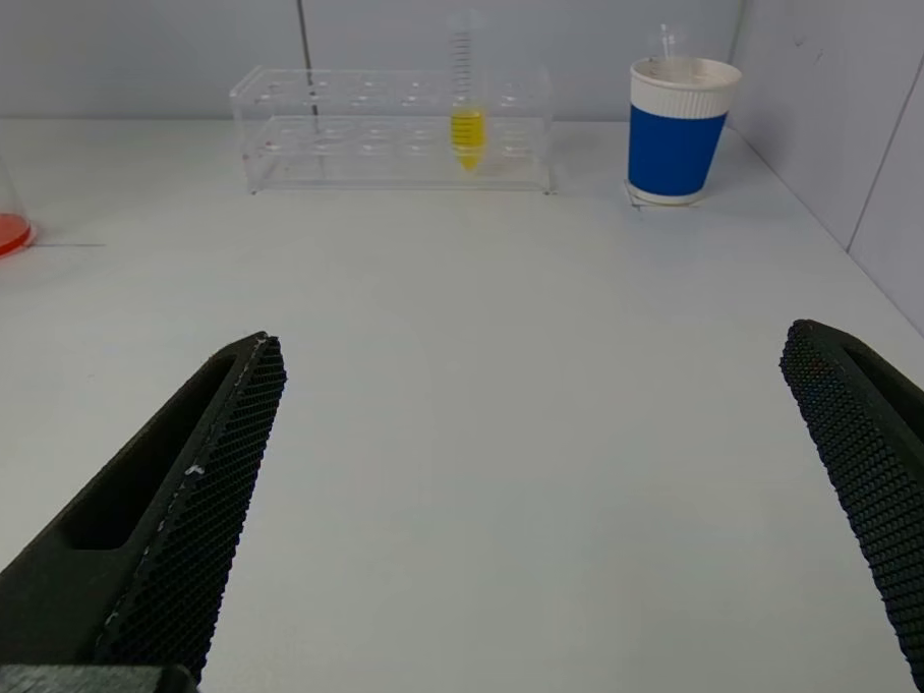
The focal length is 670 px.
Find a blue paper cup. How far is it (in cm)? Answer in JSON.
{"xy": [683, 88], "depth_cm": 44.1}
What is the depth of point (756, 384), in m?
0.34
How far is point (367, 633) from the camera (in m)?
0.23
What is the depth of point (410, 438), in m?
0.30
